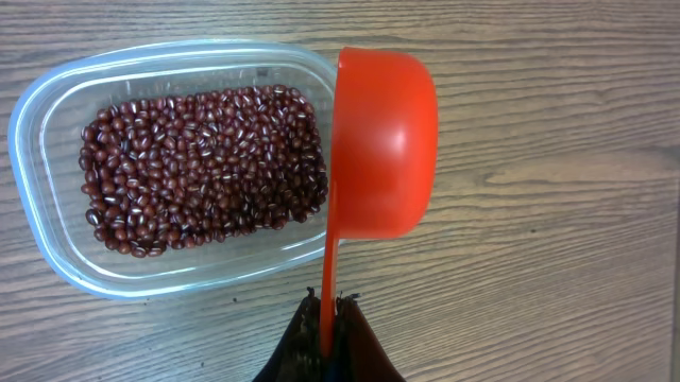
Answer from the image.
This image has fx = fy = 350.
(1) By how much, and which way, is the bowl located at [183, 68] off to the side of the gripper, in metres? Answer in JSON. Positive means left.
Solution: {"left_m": 0.075}
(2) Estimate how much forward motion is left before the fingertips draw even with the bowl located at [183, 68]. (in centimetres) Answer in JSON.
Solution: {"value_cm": 10.2}
